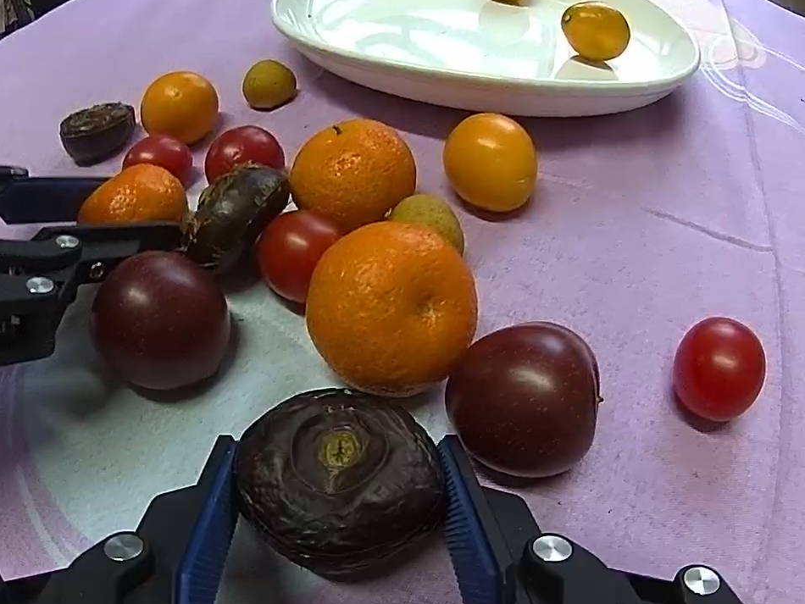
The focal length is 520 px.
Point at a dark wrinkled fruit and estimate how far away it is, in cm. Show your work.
Position in the image: (339, 479)
Edge pixels: (260, 532), (418, 424)
Size in the image = √((418 − 260)² + (532 − 424)²) = 191 px
Actual size ≈ 4.1 cm
Depth = focal length × actual size / size in the image = 520 × 4.1 / 191 = 11.2 cm
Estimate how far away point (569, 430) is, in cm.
10.3
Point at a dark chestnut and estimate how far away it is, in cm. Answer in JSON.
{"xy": [523, 396], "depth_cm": 10.7}
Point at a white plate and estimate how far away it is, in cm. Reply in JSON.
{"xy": [410, 24], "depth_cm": 29.1}
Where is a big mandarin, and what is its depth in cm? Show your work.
Position in the image: (391, 311)
Edge pixels: (340, 239), (444, 377)
Size in the image = √((444 − 340)² + (377 − 239)²) = 173 px
Actual size ≈ 4.3 cm
Depth = focal length × actual size / size in the image = 520 × 4.3 / 173 = 12.9 cm
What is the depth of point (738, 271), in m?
0.16
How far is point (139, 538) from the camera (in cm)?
7.5
